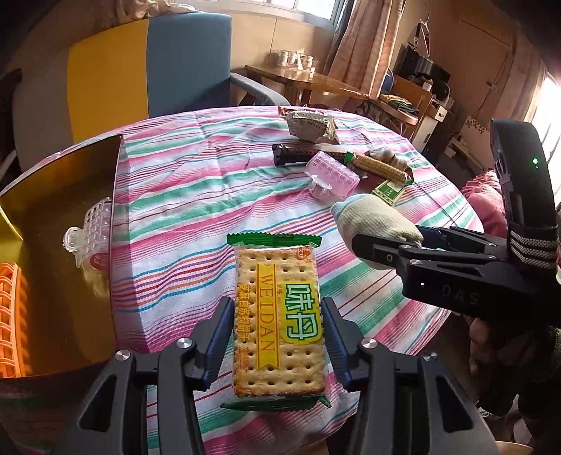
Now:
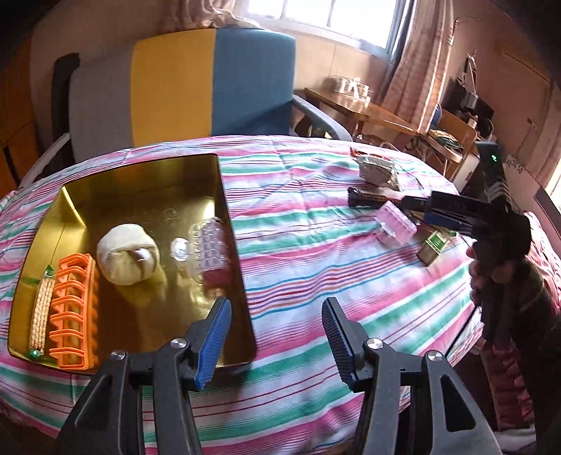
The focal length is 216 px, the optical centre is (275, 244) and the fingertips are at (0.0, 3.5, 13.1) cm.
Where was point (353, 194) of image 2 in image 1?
[278, 149]
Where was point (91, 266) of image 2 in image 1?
[16, 274]
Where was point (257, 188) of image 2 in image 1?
[170, 162]
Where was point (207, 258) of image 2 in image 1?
[91, 243]
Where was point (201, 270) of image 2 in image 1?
[85, 257]
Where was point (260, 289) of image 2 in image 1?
[157, 271]
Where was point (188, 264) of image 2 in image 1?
[78, 252]
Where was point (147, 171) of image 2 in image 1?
[62, 168]
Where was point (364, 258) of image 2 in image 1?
[291, 218]
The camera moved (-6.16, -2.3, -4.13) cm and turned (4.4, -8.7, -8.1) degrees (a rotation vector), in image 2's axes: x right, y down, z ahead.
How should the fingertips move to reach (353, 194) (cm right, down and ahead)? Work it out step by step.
In image 1: (278, 149)
Lens distortion: too large to triangulate
Depth ≈ 31.9 cm
Right of the camera ≈ 12.4 cm
Down from the camera ≈ -8.0 cm
Offset = (right, down, depth) − fingertips = (12.4, -8.0, 31.9) − (0.0, 3.5, 13.1) = (12.4, -11.5, 18.8) cm
Between the fingers? no
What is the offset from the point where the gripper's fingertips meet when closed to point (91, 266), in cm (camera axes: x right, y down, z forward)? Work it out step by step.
In image 1: (16, 274)
Lens distortion: too large to triangulate
Depth ≈ 18.1 cm
Right of the camera ≈ -21.4 cm
Down from the camera ≈ 2.6 cm
Offset = (right, down, depth) − fingertips = (-21.4, 2.6, 18.1) − (0.0, 3.5, 13.1) = (-21.4, -0.9, 5.0) cm
Between the fingers? no
